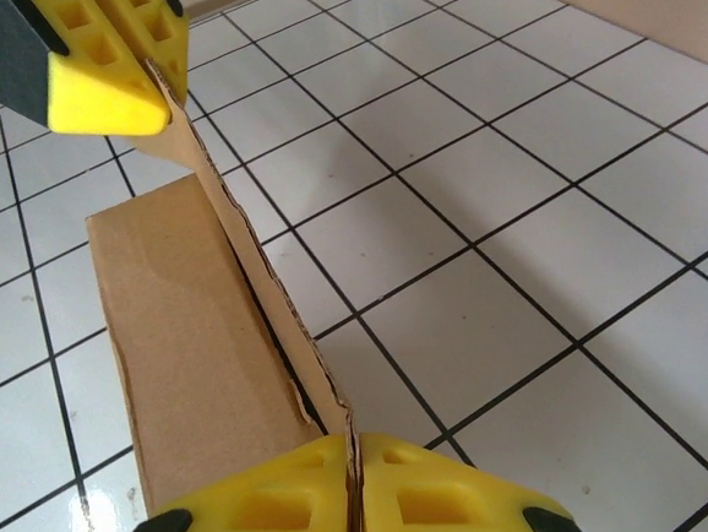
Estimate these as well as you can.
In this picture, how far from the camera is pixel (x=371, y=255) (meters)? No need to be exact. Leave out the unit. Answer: 0.36
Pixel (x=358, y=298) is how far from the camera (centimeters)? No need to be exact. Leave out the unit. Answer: 34
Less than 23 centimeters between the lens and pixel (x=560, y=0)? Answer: no
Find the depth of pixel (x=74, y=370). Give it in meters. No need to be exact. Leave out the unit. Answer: 0.33
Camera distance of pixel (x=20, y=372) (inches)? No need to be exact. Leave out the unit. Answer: 13
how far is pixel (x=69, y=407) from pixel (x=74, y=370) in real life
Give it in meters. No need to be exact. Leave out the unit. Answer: 0.03
